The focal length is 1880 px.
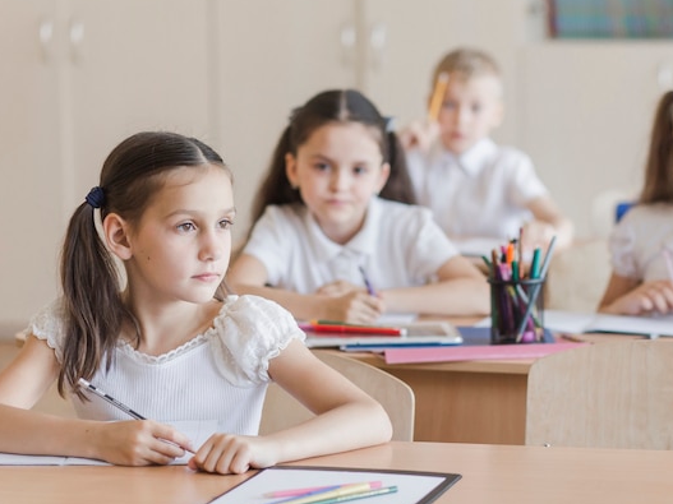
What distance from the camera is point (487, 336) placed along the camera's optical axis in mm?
3576

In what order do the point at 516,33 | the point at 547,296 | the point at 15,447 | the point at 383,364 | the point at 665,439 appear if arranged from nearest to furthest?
the point at 15,447 < the point at 665,439 < the point at 383,364 < the point at 547,296 < the point at 516,33

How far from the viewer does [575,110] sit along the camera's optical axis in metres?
6.95

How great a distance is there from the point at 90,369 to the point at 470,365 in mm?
871

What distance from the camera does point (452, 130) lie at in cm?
609

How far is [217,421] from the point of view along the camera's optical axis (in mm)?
2617

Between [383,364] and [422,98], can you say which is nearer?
[383,364]

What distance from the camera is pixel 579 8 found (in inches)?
275

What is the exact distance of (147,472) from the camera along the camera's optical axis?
2.13 meters

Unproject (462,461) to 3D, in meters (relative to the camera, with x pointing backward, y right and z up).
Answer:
(-2.15, 0.14, -0.24)

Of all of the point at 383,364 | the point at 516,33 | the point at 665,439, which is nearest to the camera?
the point at 665,439

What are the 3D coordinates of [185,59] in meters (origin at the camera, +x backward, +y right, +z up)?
(-7.40, -0.59, 0.76)

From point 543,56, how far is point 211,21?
52.5 inches

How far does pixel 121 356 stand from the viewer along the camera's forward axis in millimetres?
2623

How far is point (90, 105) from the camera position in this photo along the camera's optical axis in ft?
24.6

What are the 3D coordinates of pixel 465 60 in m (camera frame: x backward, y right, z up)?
(-6.23, 0.43, 0.63)

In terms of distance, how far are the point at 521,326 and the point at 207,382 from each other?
972mm

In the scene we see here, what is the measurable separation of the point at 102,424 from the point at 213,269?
12.5 inches

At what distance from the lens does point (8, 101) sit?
7509 millimetres

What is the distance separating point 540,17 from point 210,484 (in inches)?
208

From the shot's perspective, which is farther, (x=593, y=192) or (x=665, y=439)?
(x=593, y=192)

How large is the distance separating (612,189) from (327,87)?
1.16 metres

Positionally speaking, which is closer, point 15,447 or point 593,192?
point 15,447
